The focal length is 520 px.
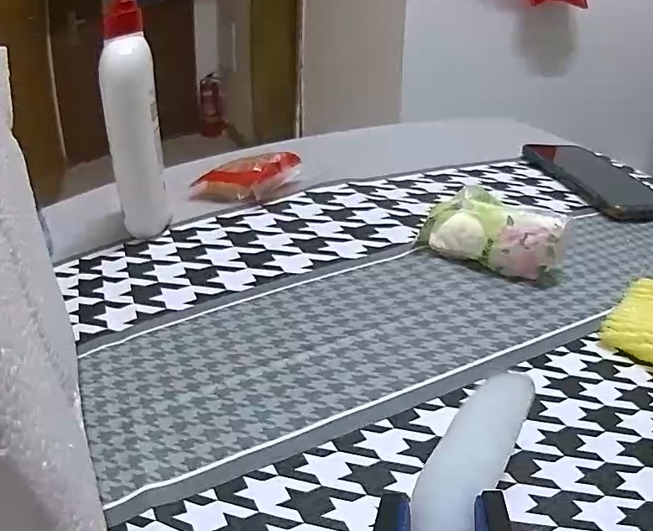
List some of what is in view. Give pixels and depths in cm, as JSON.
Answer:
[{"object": "pale white foam stick", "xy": [463, 486], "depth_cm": 11.6}]

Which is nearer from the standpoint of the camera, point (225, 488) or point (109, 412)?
point (225, 488)

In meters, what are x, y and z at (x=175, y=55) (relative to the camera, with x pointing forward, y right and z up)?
(3.472, -1.155, 1.559)

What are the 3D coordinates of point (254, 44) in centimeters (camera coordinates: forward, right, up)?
(263.8, -43.5, 121.2)

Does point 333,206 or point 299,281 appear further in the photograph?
point 333,206

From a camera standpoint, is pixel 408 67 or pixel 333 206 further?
pixel 408 67

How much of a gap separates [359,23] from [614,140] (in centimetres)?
107.7

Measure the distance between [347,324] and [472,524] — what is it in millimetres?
155

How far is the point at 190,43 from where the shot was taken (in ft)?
11.410

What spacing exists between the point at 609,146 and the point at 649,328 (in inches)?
74.50

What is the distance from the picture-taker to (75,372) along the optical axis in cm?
22.6

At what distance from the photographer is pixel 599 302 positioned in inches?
10.30

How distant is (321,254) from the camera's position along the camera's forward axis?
1.065 ft

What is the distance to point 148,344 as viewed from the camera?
0.838 feet

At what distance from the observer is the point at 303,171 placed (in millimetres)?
462

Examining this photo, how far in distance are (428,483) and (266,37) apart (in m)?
2.836

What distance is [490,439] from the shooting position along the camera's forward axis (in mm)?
132

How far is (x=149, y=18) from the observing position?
3270 millimetres
